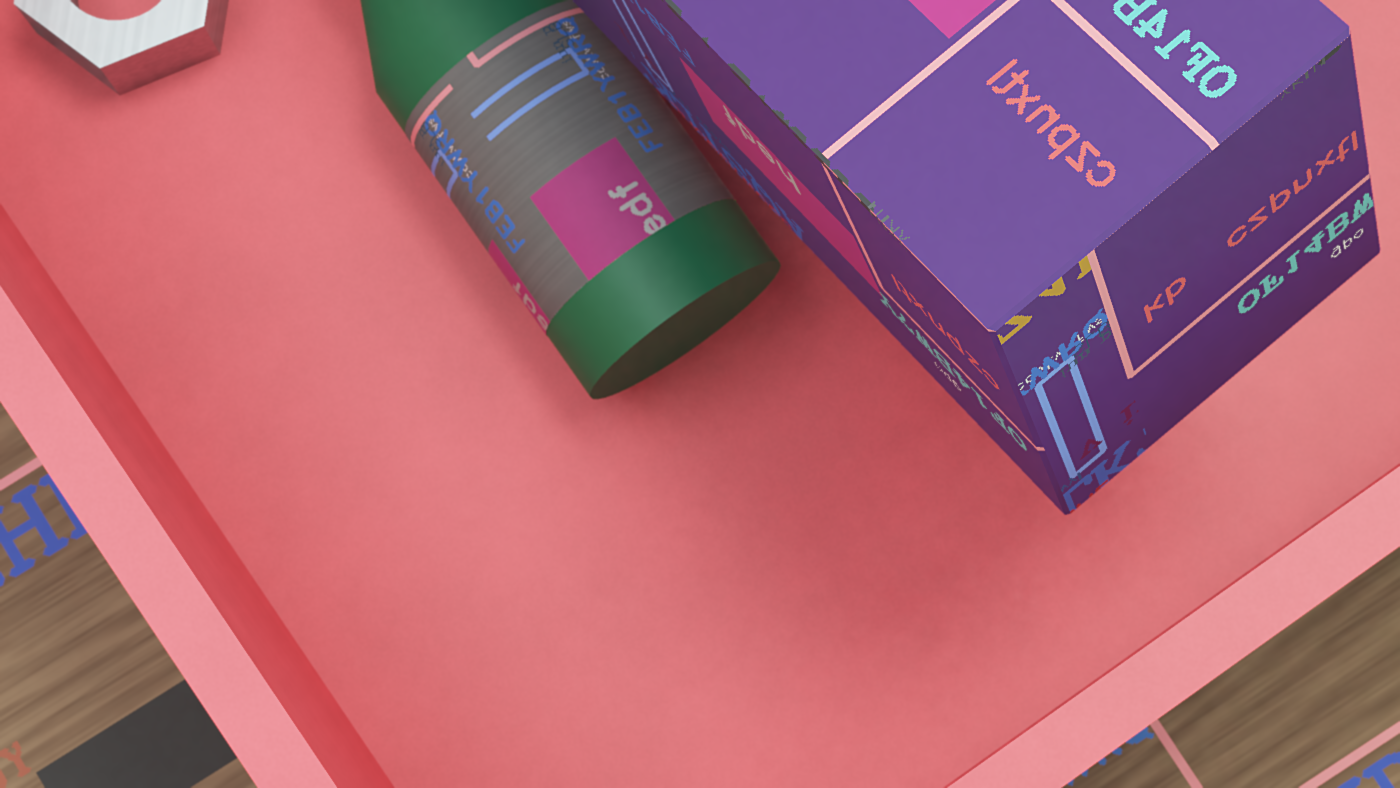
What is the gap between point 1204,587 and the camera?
0.595 metres

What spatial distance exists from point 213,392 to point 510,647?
8.0 cm

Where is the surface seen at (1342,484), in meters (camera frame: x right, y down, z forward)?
(0.129, 0.018, 0.599)

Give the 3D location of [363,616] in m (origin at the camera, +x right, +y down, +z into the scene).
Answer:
(-0.067, 0.044, 0.596)

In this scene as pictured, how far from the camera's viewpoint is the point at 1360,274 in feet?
1.988

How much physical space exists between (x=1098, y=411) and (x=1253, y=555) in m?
0.130

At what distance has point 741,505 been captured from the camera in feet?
1.965

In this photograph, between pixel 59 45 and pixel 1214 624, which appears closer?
pixel 1214 624

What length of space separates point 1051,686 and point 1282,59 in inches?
7.30

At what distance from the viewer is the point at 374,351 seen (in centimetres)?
60.5

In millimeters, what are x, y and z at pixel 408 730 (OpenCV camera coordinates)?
(-58, 67, 592)

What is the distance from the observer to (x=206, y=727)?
1.952 ft

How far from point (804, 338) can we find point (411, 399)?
0.080 m

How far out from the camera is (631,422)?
1.975 feet

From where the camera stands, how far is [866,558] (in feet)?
1.958

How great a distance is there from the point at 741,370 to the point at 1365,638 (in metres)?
0.136

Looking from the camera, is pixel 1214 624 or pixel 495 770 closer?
pixel 1214 624

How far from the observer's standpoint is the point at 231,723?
1.560ft

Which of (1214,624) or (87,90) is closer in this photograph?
(1214,624)

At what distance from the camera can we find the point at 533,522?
599 millimetres

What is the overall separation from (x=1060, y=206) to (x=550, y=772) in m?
0.198
